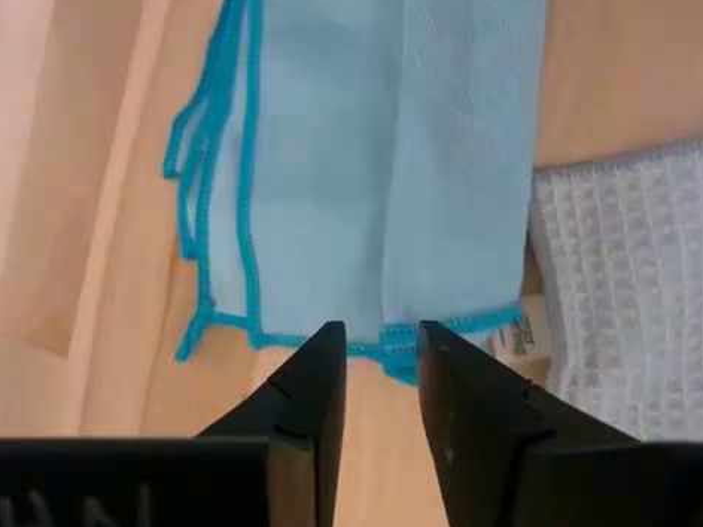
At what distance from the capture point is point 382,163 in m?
0.189

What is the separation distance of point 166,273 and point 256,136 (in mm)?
72

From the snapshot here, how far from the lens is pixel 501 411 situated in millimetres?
67

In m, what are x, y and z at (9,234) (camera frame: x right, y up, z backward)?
(-0.165, 0.014, -0.225)

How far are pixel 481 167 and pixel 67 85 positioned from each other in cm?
18.8

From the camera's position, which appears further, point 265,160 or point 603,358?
point 265,160

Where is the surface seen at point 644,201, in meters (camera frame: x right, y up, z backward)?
(0.100, 0.021, -0.168)

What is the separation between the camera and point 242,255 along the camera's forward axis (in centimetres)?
20.1

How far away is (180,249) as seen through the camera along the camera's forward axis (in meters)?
0.207

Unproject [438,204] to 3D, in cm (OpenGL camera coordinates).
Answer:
(3.3, 2.2, -18.5)

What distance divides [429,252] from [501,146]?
47mm

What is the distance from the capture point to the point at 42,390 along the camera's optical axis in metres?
0.224

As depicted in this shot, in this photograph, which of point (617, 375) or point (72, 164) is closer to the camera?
point (617, 375)

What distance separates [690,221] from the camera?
0.165 m

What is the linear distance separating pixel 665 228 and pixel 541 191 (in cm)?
4.2

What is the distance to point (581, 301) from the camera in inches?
6.80

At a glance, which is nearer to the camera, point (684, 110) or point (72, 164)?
point (684, 110)

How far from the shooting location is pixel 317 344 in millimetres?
92

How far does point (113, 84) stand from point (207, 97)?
4.7 centimetres

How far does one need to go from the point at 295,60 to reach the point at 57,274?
147mm

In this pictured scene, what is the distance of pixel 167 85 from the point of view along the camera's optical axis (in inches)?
8.14
